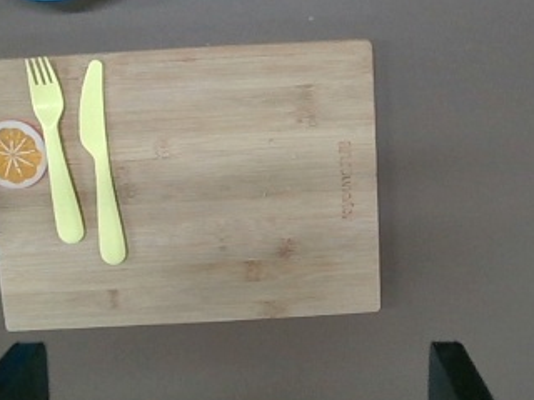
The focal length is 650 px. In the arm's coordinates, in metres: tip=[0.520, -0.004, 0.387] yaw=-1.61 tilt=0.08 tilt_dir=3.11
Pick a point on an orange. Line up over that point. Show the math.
Orange: pixel (10, 147)
Going straight down, the gripper lands at: (267, 108)
Error right in the image ≈ -0.215 m
Error up in the image ≈ -0.027 m
Image right, in the arm's axes = (cos(yaw), sin(yaw)) = (cos(-1.61), sin(-1.61)) = (-0.039, -0.999)
Image up, in the arm's axes = (-sin(yaw), cos(yaw)) = (0.999, -0.039)
Move = error right × image right + error up × image up = -0.215 × (-0.039, -0.999) + (-0.027) × (0.999, -0.039) = (-0.019, 0.216) m
Goal = tip + move = (0.520, -0.004) + (-0.019, 0.216) = (0.501, 0.212) m
Length of the move = √((-0.019)² + 0.216²) = 0.217 m
Lined up before moving (within 0.02 m)? 0.217 ≥ 0.02, so no
